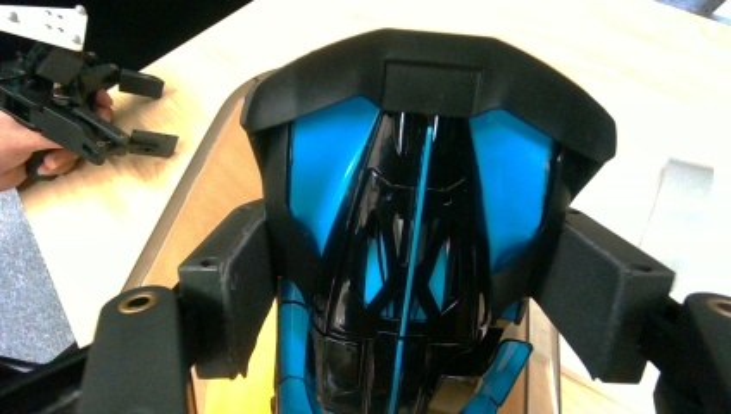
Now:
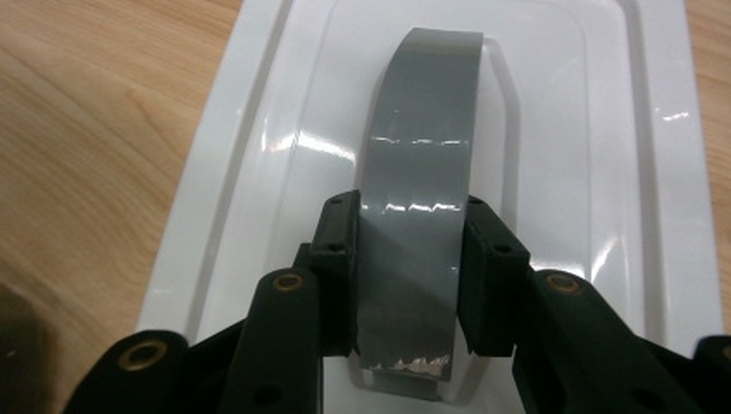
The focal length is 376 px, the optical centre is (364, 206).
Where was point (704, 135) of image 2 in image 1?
out of view
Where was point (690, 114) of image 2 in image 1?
out of view
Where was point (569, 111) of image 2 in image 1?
out of view
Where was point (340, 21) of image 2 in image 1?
[618, 139]
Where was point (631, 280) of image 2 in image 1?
out of view
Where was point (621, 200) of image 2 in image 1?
out of view
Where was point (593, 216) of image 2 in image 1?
out of view
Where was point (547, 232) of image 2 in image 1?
out of view
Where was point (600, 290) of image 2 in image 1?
out of view
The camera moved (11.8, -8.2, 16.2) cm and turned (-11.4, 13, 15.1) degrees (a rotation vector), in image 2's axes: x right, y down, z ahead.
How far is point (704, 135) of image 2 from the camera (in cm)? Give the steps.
Match in image 1: out of view, so can't triangulate
Estimated depth ~ 13.6 cm
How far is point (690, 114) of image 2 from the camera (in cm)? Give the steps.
Match in image 1: out of view, so can't triangulate
Estimated depth ~ 13.9 cm
